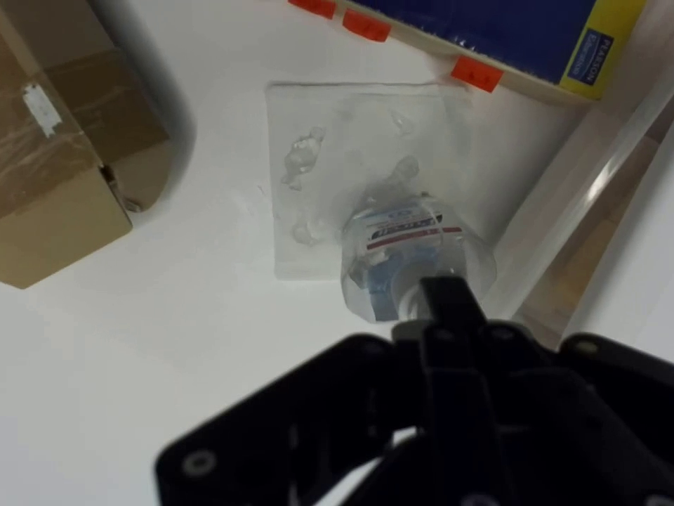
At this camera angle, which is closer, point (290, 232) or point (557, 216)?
point (557, 216)

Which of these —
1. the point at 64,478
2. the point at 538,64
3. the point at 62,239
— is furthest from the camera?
the point at 64,478

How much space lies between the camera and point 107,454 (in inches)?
15.51

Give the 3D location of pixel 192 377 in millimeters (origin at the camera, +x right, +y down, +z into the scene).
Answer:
(-105, 90, 374)

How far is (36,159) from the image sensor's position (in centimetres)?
26.6

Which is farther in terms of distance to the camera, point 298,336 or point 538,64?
point 298,336

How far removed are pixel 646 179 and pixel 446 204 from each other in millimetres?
133

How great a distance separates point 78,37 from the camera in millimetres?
265

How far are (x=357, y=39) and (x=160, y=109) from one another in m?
0.125

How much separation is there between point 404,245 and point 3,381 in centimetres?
31.7

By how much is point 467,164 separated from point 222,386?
23.1 centimetres

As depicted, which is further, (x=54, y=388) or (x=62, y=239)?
(x=54, y=388)

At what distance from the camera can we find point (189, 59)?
0.306 meters

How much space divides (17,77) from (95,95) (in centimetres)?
3.4

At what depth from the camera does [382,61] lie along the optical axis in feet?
1.004

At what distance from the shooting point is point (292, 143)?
32.1cm

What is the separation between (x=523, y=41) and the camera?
0.862 ft

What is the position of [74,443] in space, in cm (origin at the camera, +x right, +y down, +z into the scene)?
(-19.8, 14.3, 39.1)

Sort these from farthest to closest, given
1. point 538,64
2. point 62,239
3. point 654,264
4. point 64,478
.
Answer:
point 64,478, point 62,239, point 538,64, point 654,264

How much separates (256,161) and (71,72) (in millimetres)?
110

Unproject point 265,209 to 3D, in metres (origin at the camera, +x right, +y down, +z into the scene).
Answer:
(-0.046, -0.028, 0.335)

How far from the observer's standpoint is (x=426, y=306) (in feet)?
0.490

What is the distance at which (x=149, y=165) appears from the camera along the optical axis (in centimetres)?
28.5
